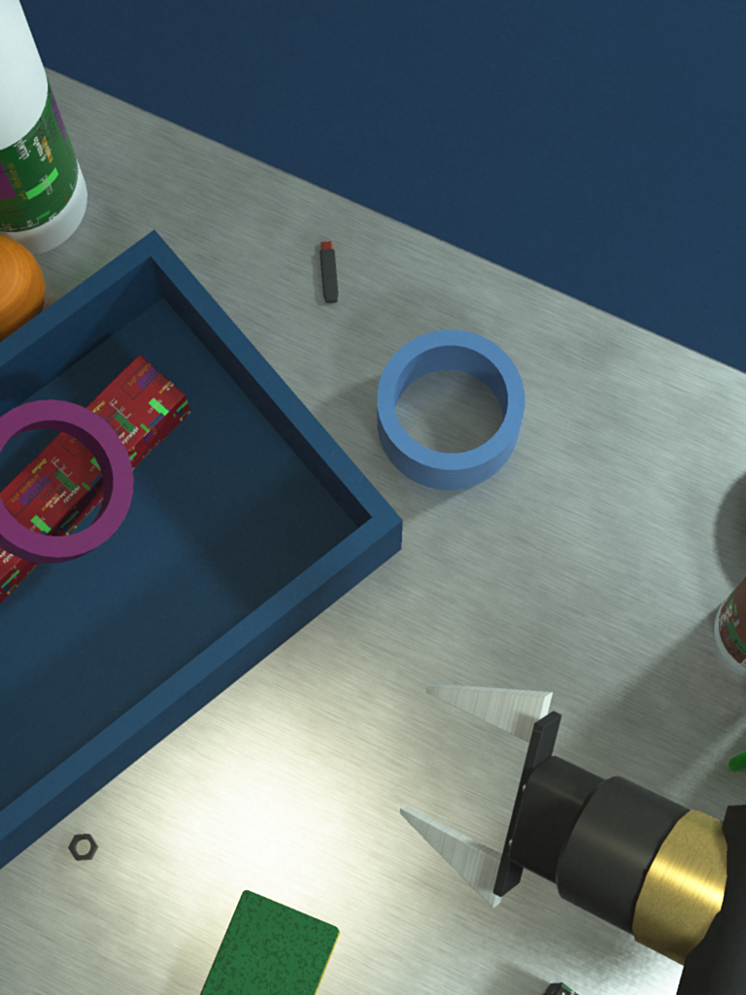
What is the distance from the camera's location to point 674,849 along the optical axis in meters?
0.861

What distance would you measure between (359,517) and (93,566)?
184mm

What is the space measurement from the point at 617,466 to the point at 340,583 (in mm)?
213

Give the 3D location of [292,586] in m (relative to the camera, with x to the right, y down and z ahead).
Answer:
(-0.050, 0.056, 1.093)

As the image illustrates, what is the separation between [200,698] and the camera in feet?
3.667

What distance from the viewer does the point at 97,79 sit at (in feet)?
7.640

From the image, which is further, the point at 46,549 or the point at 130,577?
the point at 130,577

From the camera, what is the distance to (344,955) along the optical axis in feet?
3.621

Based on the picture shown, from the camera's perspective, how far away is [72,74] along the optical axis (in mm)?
2331

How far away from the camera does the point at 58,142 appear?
3.752 feet

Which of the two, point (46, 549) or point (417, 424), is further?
point (417, 424)

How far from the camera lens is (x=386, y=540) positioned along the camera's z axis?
112.0 centimetres

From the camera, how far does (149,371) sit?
1.169 metres

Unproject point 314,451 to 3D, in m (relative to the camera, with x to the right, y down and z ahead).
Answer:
(-0.038, -0.030, 1.124)

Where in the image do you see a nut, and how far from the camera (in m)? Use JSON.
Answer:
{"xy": [77, 840], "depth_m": 1.118}

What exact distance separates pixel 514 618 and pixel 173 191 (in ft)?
1.289

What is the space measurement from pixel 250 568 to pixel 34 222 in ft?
0.920
